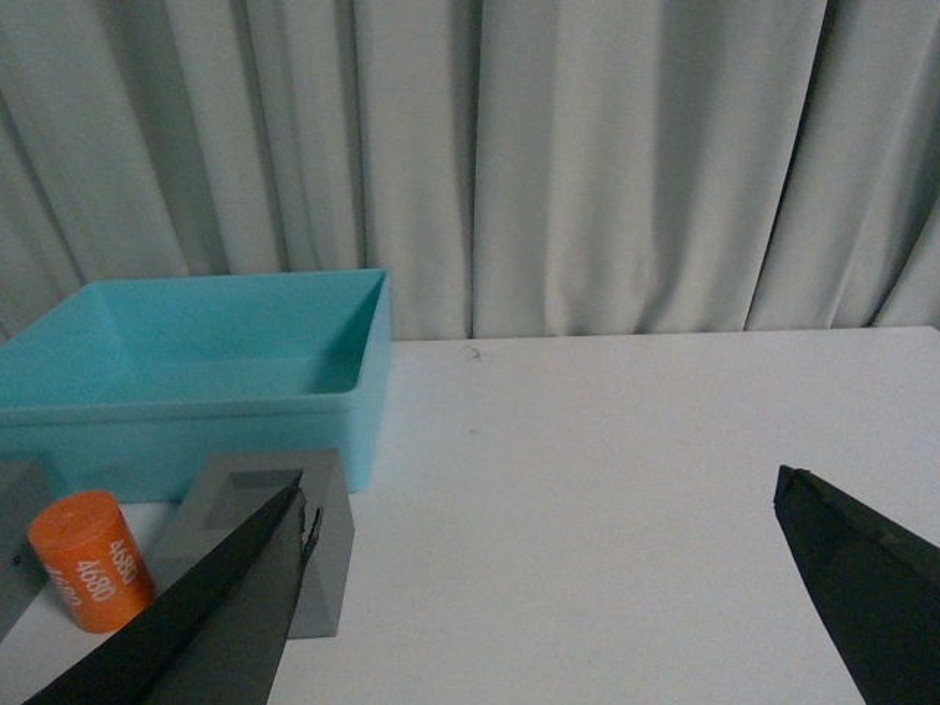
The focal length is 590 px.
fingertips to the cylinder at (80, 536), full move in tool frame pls The gripper should go 23.4 cm to the left, 18.6 cm down and 16.1 cm forward.
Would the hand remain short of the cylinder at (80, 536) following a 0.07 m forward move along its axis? Yes
